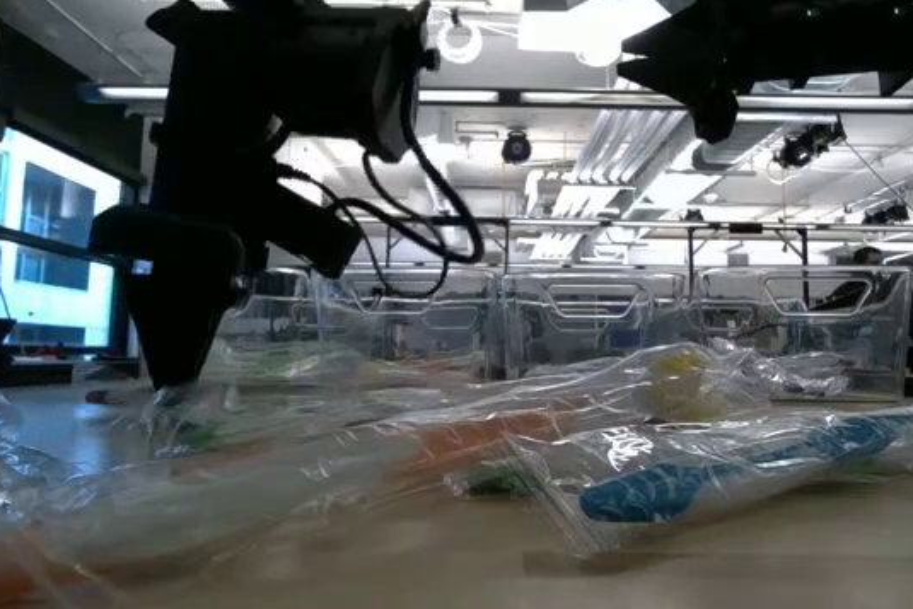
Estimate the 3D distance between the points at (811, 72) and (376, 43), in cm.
35.5
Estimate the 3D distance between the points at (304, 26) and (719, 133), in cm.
38.0
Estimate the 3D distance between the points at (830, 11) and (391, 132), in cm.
35.0
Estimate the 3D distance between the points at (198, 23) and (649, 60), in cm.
34.7
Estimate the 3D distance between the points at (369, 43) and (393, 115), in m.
0.04
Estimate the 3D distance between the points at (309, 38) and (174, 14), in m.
0.09
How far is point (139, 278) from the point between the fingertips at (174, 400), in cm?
7.7
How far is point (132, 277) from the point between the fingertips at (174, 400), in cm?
7.8
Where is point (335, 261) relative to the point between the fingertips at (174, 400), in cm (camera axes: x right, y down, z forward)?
8.7, -7.6, 0.3
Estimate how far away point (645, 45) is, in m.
0.43
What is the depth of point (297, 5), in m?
0.29
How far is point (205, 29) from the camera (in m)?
0.28
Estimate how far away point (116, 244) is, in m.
0.21
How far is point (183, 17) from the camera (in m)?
0.29
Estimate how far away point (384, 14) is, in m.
0.28
